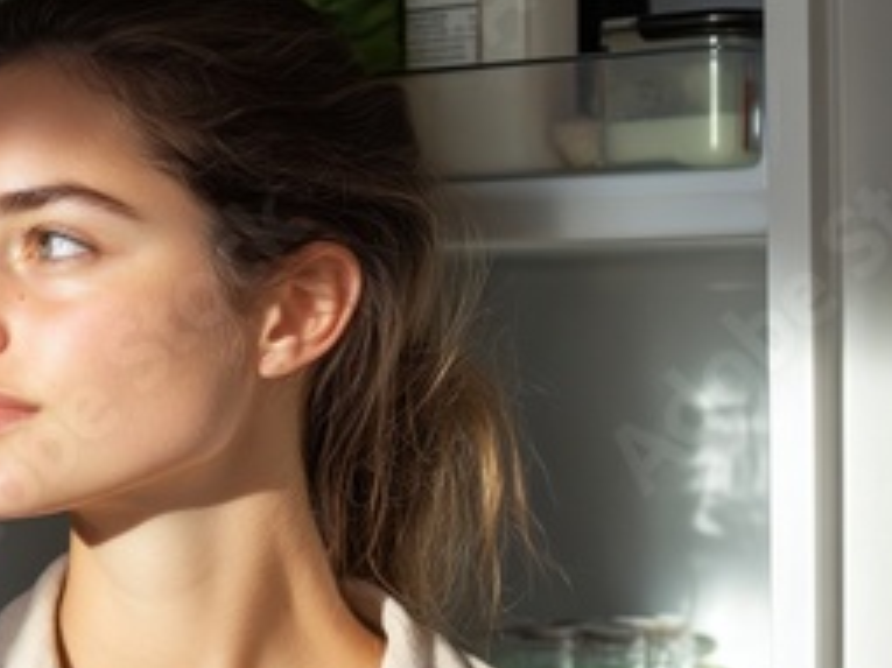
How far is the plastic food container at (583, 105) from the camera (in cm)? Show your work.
Edge pixels: (406, 98), (764, 80)
Actual size ≈ 18.8 cm
Apparent size = √((764 − 406)² + (98 − 80)²) = 358 px
Focal length ≈ 2670 px
Depth = focal length × actual size ÷ apparent size = 2670 × 18.8 ÷ 358 = 140.2 cm
